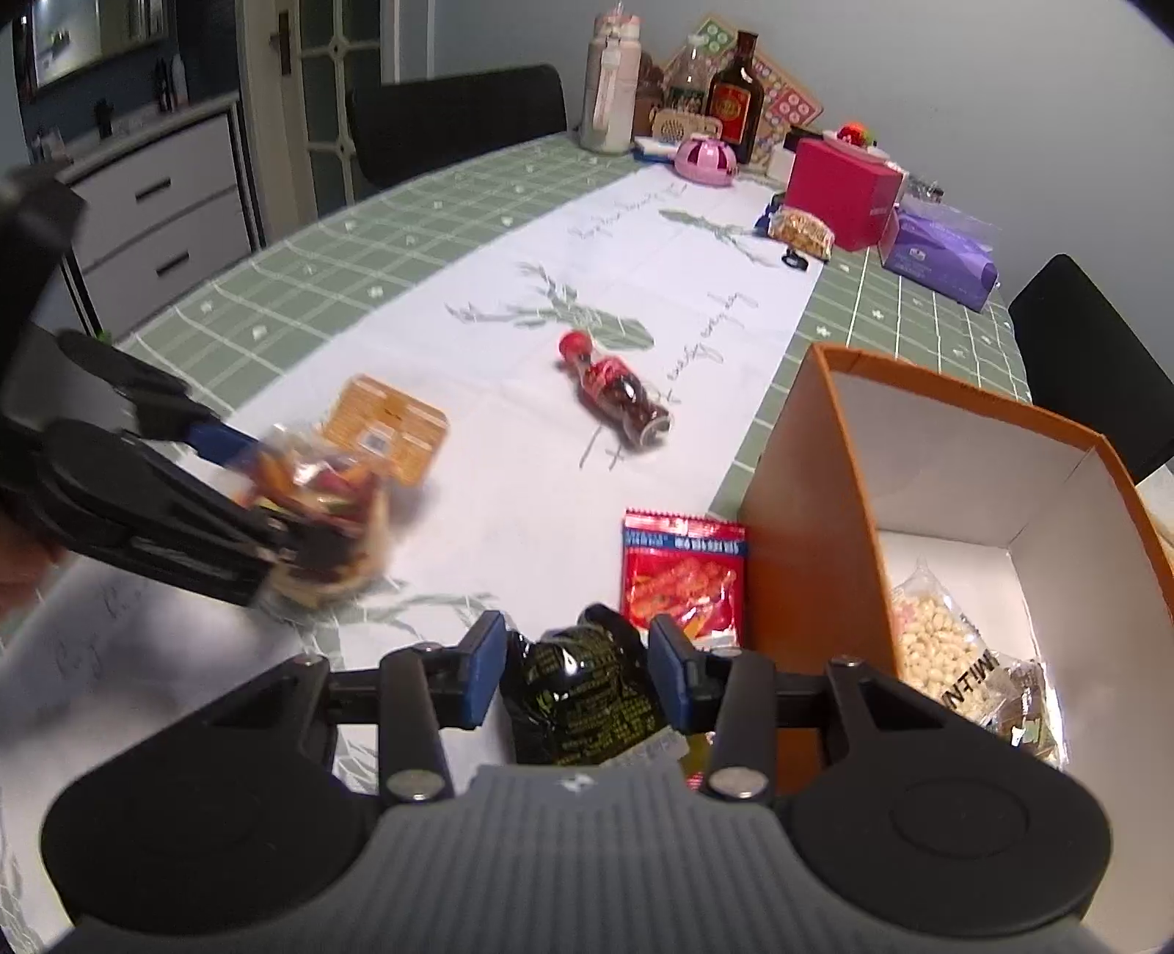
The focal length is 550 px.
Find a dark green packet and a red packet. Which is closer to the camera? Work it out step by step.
Dark green packet: pixel (580, 700), depth: about 20.2 cm
Red packet: pixel (682, 564), depth: about 26.6 cm
Depths: 20.2 < 26.6
Answer: dark green packet
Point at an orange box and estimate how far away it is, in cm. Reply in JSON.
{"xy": [890, 461], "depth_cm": 25.8}
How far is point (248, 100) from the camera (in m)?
1.26
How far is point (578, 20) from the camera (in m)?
0.78
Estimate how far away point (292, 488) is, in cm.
20.6
